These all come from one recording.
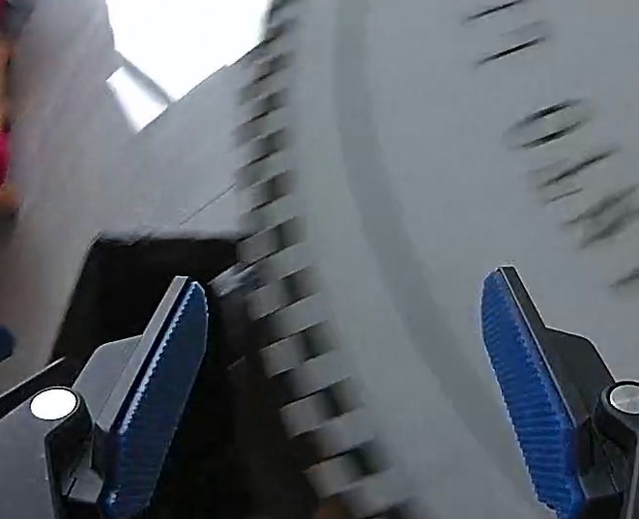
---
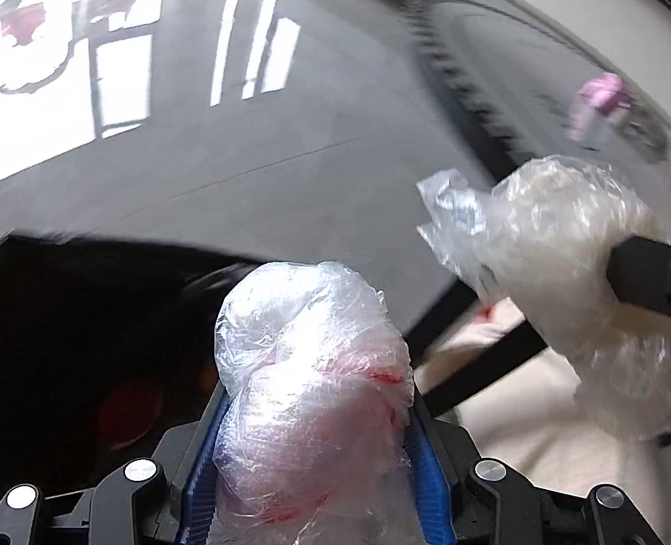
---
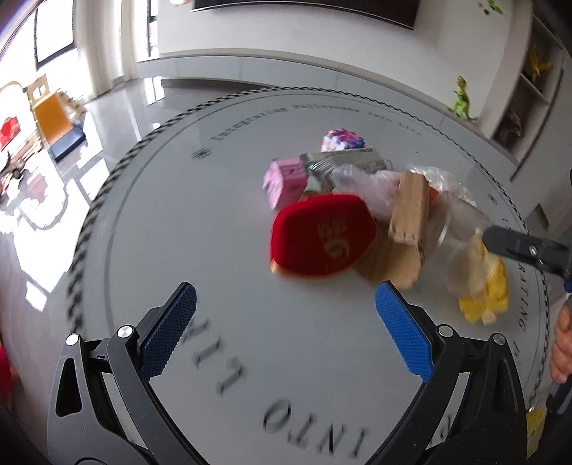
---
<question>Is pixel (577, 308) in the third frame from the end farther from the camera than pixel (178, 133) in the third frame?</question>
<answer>No.</answer>
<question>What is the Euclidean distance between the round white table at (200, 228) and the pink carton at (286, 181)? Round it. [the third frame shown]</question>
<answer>9 cm.</answer>
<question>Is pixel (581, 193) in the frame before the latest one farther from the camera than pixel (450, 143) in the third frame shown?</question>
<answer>No.</answer>
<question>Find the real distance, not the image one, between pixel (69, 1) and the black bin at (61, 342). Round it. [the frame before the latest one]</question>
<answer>167 cm.</answer>
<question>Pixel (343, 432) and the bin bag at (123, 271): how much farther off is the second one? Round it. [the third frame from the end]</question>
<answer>42 cm.</answer>
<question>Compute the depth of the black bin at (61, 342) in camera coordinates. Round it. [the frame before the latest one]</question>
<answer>35 cm.</answer>
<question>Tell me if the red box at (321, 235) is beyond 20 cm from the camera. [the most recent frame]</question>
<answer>No.</answer>
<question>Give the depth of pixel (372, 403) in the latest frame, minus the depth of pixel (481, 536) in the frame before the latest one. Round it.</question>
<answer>5 cm.</answer>
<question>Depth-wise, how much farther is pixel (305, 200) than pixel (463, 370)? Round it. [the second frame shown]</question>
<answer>46 cm.</answer>
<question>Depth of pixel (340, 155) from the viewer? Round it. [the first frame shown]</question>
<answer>24 cm.</answer>
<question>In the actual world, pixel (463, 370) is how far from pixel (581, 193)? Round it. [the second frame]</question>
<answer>22 cm.</answer>
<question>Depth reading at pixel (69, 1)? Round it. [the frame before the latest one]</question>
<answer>116 cm.</answer>
